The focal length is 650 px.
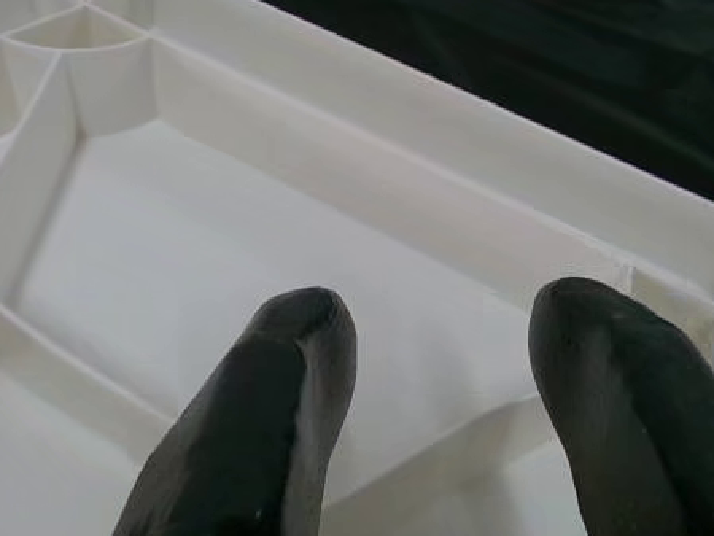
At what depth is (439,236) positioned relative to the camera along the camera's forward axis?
209 millimetres

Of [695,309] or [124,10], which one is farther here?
[124,10]

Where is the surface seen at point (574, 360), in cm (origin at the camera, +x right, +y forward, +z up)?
(2.8, 8.3, -1.2)

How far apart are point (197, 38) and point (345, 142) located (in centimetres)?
7.4

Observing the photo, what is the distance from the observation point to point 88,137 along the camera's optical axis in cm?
23.3

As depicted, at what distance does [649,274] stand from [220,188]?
14.3 cm

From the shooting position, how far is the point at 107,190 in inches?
8.52

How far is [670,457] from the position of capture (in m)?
0.06

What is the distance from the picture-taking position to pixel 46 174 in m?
0.20

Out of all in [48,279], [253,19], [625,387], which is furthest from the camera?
[253,19]

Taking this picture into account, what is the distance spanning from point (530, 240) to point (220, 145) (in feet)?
0.38

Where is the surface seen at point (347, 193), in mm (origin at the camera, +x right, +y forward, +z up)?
(-3, 219, 25)

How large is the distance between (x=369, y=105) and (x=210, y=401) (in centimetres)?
16.5

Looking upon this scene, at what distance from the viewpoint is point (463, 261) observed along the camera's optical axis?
0.683ft

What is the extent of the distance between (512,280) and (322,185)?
72 millimetres

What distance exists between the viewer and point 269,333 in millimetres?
78

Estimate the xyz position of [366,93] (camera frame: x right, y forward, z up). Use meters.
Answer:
(0.003, 0.216, 0.058)

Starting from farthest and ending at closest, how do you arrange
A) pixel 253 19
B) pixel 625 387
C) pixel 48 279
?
1. pixel 253 19
2. pixel 48 279
3. pixel 625 387

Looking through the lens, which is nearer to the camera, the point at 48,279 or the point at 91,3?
the point at 48,279

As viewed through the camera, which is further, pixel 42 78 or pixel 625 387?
pixel 42 78

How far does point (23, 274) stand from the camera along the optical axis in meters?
0.18

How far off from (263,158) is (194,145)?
0.03 m

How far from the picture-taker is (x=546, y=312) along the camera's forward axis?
95 millimetres
